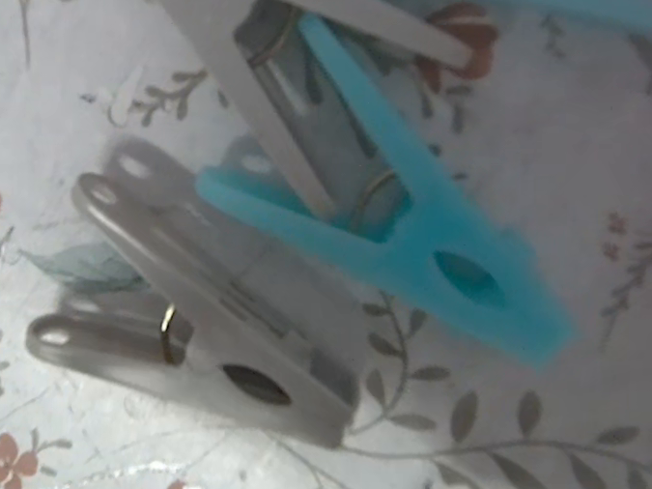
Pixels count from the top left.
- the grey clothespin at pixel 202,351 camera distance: 10.4 cm
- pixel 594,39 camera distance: 10.1 cm
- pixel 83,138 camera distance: 10.8 cm
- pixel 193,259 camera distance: 11.2 cm
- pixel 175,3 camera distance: 9.0 cm
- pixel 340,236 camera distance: 9.8 cm
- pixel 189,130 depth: 10.7 cm
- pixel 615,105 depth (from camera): 10.3 cm
